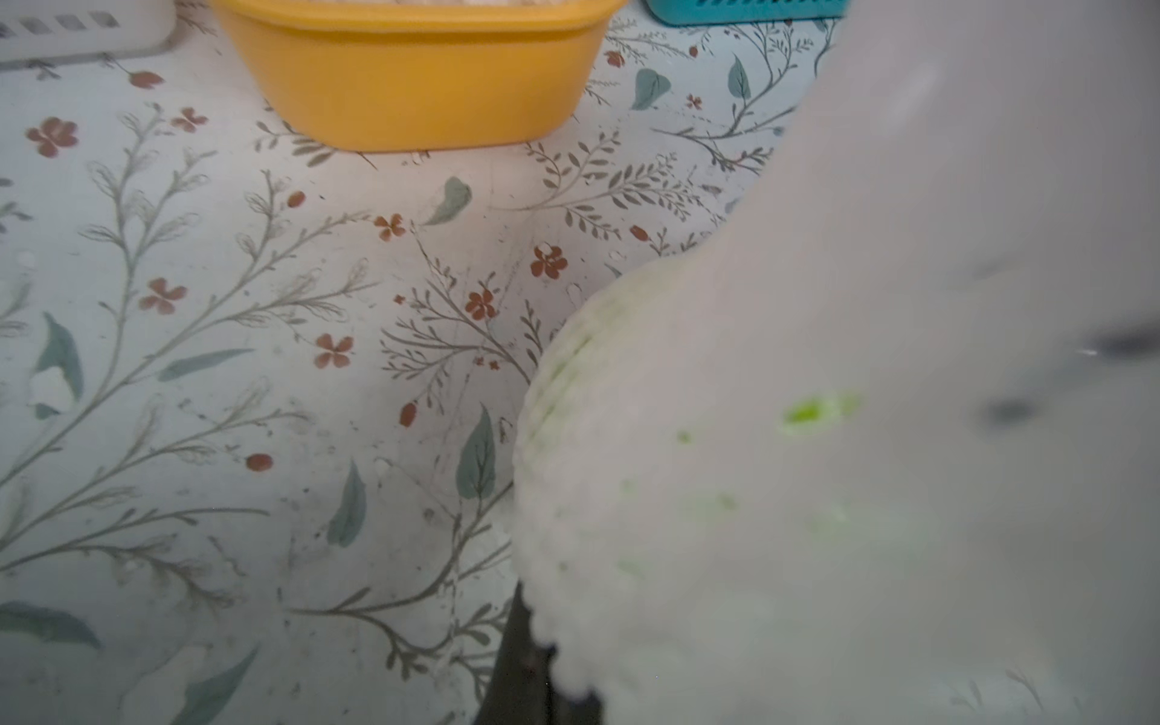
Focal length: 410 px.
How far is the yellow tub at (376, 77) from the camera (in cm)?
15.0
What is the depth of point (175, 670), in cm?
11.6
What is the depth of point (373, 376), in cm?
14.9
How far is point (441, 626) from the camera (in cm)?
13.0
